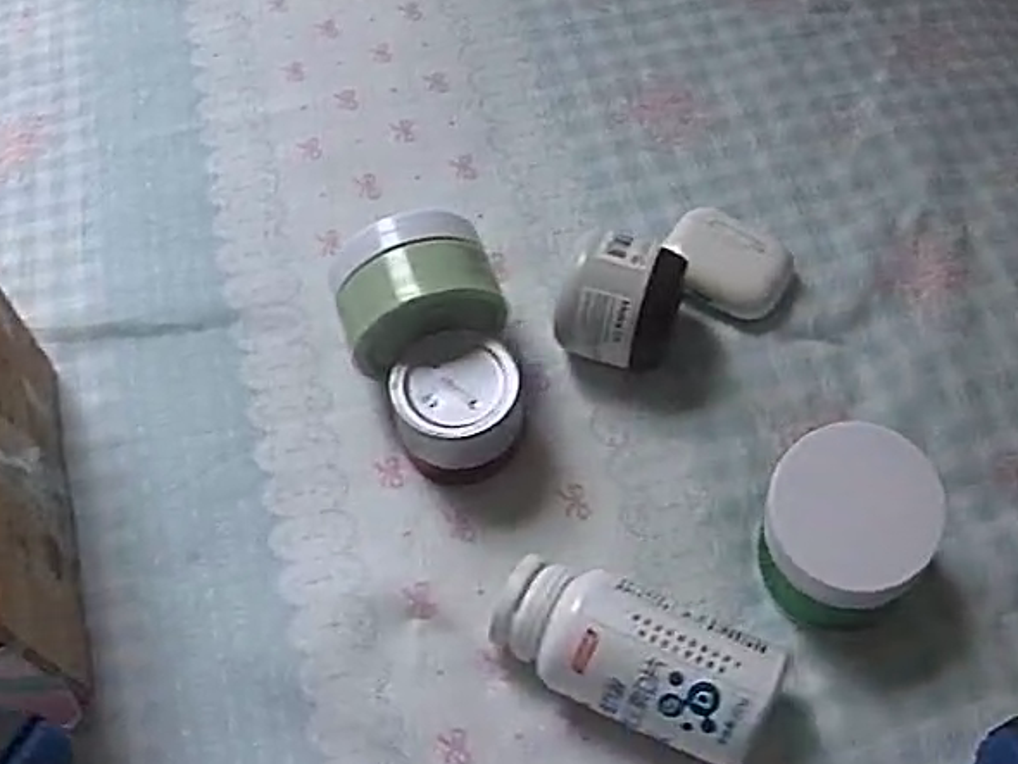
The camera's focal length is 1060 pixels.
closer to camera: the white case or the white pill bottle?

the white pill bottle

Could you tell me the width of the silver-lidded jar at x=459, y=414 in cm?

About 5.2 centimetres across.

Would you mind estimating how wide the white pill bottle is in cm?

About 4.7 centimetres.

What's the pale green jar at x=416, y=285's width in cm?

6.4 centimetres or so.

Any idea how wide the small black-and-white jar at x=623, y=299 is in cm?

About 4.8 centimetres across.

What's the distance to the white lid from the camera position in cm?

It's 37.0 centimetres away.

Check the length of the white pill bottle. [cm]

It measures roughly 10.5 centimetres.

